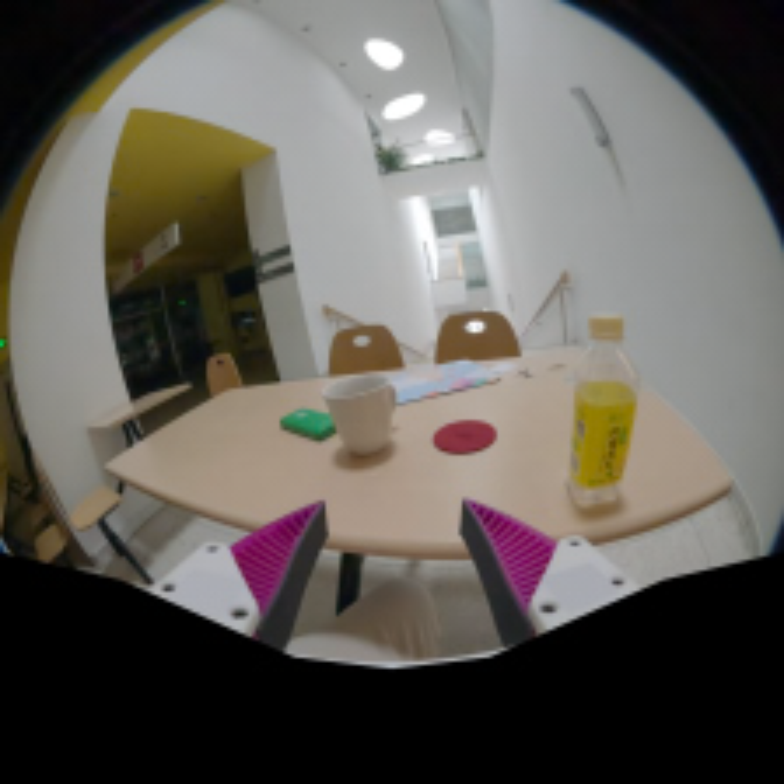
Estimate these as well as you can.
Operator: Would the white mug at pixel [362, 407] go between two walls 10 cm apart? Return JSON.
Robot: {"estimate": true}
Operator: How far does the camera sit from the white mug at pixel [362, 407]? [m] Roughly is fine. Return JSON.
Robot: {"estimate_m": 0.38}
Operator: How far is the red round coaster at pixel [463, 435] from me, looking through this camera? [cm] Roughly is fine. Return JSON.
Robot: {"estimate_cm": 42}
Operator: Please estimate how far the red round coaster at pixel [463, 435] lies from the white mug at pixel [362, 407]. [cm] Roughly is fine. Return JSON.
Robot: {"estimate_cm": 15}
